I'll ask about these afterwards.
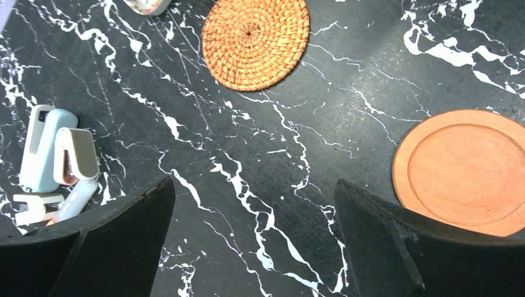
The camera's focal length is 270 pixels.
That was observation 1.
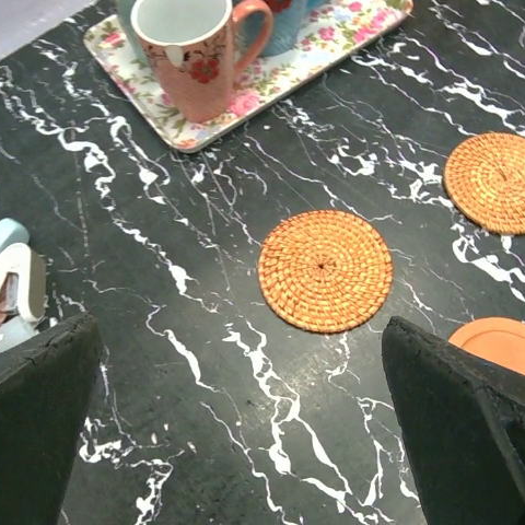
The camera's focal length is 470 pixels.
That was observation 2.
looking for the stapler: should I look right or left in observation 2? left
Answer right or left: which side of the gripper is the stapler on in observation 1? left
